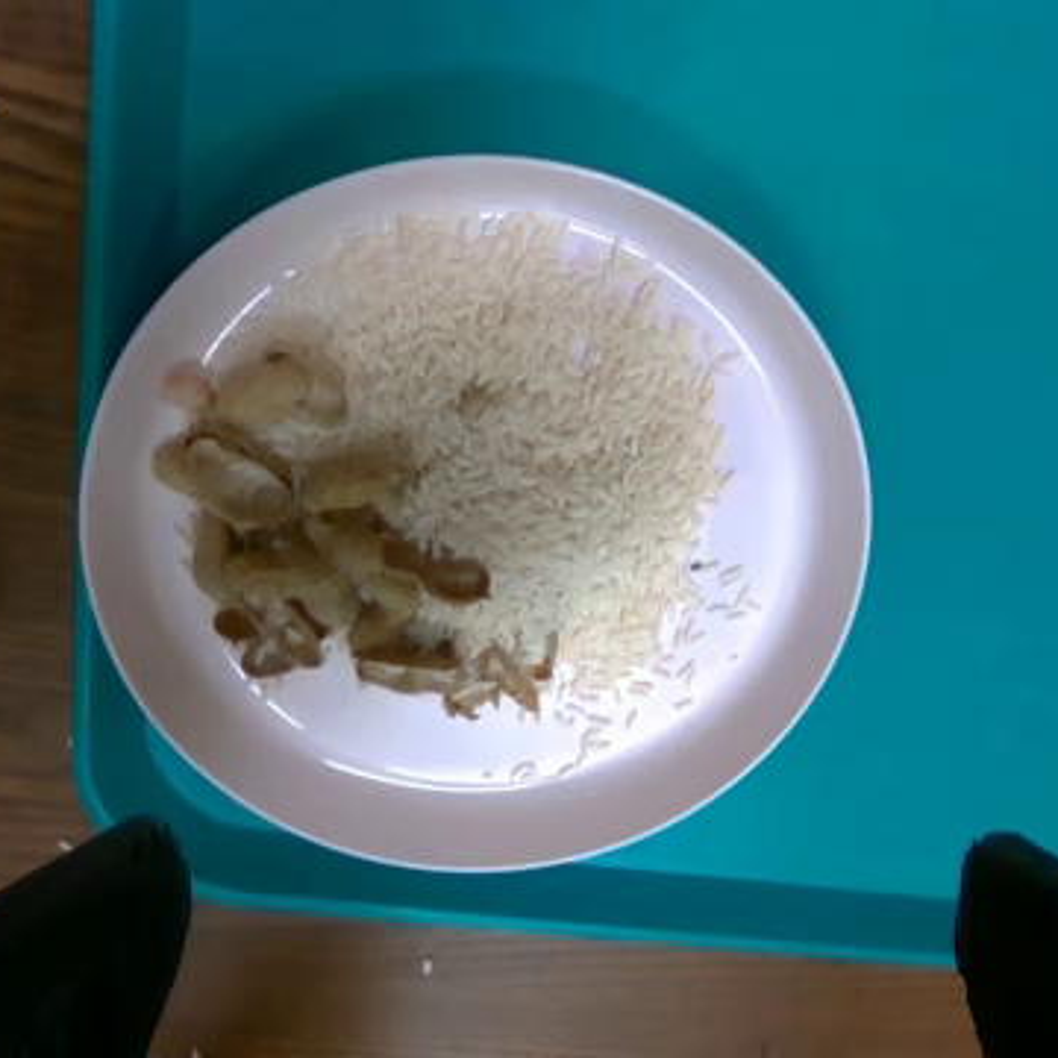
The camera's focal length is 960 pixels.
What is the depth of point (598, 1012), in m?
0.325
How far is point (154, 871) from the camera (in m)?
0.089
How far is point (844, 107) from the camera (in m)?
0.211
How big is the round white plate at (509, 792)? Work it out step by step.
True span ≈ 18.4 cm
Edge pixels: (80, 512), (868, 512)
Span in pixels = 868 - 80 = 788 px
